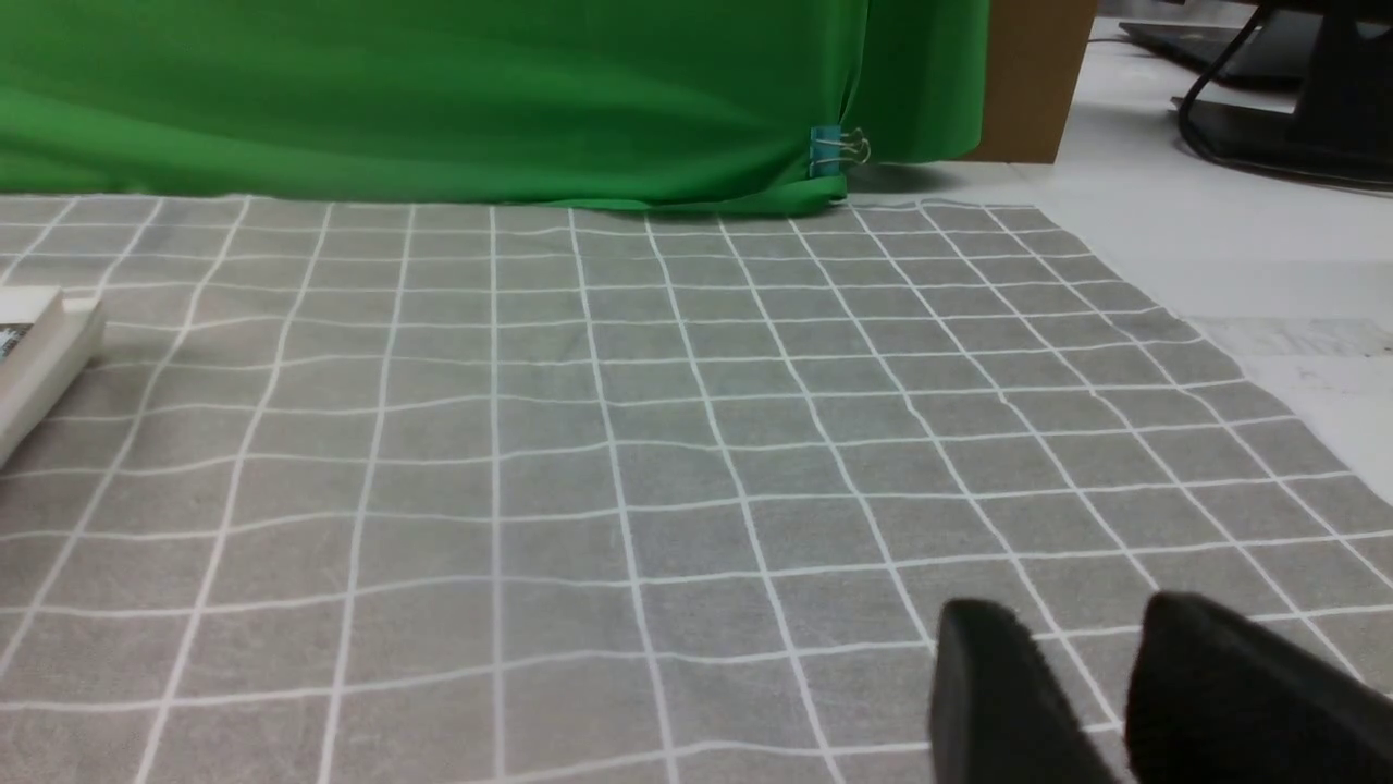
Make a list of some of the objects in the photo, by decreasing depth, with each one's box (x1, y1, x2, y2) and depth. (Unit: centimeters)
- brown cardboard box: [964, 0, 1097, 163], 67.2 cm
- binder clip: [809, 125, 871, 179], 60.9 cm
- green cloth: [0, 0, 986, 212], 59.6 cm

